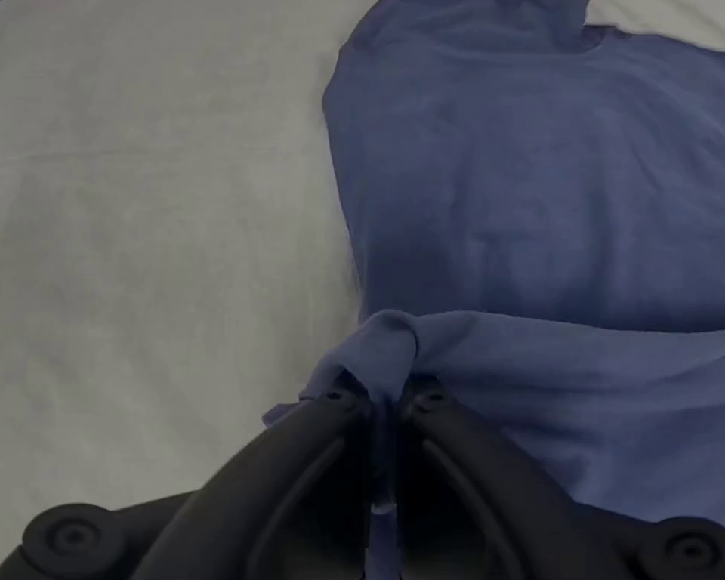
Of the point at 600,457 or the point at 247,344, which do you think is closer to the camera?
the point at 600,457

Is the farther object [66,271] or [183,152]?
[183,152]

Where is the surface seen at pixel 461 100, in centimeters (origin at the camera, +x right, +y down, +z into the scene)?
(5.9, -11.2, 23.1)

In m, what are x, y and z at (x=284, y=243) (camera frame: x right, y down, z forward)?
(-0.039, -0.023, 0.213)

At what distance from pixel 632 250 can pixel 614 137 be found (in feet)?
0.248

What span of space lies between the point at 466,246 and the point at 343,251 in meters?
0.059

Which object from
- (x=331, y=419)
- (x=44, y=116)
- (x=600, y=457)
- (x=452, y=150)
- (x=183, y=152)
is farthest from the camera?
(x=44, y=116)

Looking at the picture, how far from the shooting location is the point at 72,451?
174mm

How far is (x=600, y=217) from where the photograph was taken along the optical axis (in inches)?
7.58

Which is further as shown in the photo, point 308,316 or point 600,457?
point 308,316

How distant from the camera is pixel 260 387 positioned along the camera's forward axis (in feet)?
0.600

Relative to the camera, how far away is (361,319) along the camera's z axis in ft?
0.620

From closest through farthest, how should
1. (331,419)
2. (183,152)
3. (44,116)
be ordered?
(331,419)
(183,152)
(44,116)

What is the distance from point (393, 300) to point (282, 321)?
5.1 centimetres

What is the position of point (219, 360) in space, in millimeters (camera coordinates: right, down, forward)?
(-65, 34, 190)

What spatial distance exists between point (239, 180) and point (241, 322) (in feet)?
0.283

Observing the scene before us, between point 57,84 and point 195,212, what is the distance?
0.262 metres

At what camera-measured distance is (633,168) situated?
201mm

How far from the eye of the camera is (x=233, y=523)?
61 millimetres

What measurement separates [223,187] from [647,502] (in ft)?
0.859

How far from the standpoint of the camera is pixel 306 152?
0.238m

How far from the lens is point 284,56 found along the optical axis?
28.5 centimetres

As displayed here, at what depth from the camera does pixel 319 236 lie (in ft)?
0.697
